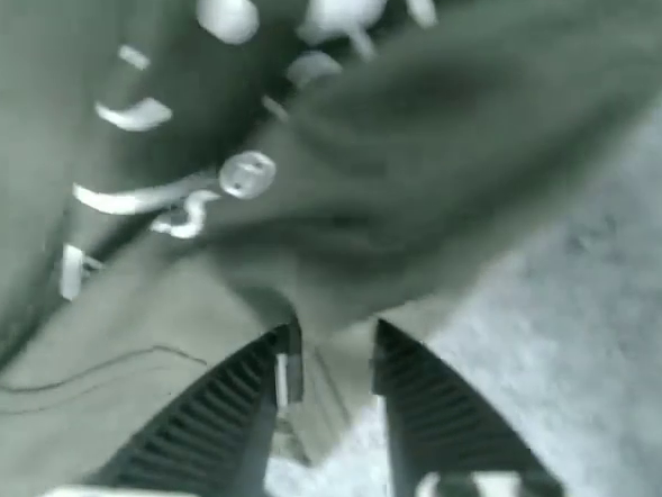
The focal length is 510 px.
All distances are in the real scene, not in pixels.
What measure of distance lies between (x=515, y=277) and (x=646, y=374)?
0.227 feet

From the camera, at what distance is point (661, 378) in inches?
7.46

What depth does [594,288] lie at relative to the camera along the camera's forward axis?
0.173m

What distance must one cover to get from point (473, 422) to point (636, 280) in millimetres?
113

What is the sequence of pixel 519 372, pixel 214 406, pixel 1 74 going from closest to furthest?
pixel 214 406, pixel 1 74, pixel 519 372

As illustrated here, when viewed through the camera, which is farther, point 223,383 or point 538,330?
point 538,330

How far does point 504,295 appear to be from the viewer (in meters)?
0.173

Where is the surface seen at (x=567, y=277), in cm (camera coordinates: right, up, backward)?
(7.9, -1.0, -17.1)

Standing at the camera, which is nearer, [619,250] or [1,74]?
[1,74]

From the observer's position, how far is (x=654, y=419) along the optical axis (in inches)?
7.77

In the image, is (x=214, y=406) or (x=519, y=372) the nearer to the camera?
(x=214, y=406)

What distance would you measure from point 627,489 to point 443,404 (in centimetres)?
16.8

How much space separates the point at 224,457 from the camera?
0.087 m

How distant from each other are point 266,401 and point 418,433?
34 millimetres

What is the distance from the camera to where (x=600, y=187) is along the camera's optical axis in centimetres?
15.8

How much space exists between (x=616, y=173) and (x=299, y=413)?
13.5cm

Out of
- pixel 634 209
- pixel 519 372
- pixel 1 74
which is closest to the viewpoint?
pixel 1 74

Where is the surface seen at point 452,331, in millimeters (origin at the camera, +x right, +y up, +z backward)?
(43, -29, -178)

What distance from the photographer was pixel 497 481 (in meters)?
0.077

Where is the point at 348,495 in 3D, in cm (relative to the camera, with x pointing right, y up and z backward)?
(0.7, -10.1, -20.8)

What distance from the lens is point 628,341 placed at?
182 mm

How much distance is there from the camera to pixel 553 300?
0.174 meters

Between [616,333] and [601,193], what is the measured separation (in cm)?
5.4
